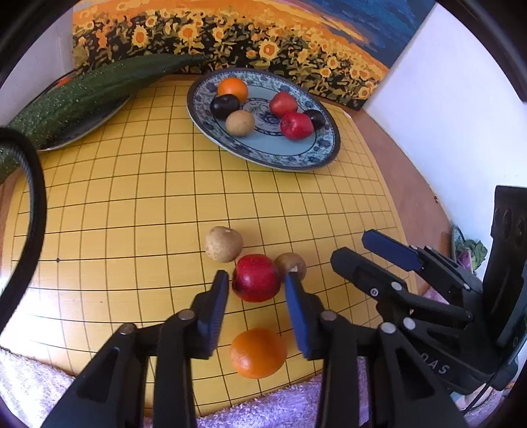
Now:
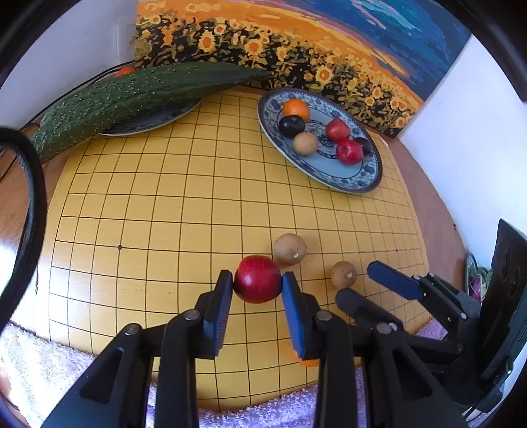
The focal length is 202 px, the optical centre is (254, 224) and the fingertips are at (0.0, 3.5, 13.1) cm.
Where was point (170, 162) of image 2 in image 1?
[99, 167]
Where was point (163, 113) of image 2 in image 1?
[93, 118]
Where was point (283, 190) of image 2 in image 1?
[215, 178]
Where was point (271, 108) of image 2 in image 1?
[205, 92]
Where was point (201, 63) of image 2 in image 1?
[135, 59]
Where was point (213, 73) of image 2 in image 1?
[141, 67]
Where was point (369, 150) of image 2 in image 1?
[323, 122]
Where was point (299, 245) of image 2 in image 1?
[232, 239]
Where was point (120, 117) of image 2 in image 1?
[52, 131]
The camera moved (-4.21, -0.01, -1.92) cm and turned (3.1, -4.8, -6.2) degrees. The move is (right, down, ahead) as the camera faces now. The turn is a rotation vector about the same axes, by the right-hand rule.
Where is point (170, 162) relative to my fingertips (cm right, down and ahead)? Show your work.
Match in image 1: (99, 167)
Lens distortion: too large to triangulate
Depth by eye ≈ 16.4 cm
Right of the camera ≈ -7.5 cm
Down from the camera ≈ -5.6 cm
Offset = (right, down, depth) - fingertips = (-7.5, -5.6, 16.4) - (0.0, 3.5, 13.1) = (-7.5, -9.1, 3.3) cm
Between the fingers? no
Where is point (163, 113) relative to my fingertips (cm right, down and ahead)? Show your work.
Match in image 1: (93, 118)
Lens distortion: too large to triangulate
Depth by eye ≈ 17.2 cm
Right of the camera ≈ -9.5 cm
Down from the camera ≈ -11.5 cm
Offset = (right, down, depth) - fingertips = (-9.5, -11.5, 17.2) - (0.0, 3.5, 13.1) = (-9.5, -15.0, 4.1) cm
Between the fingers? no
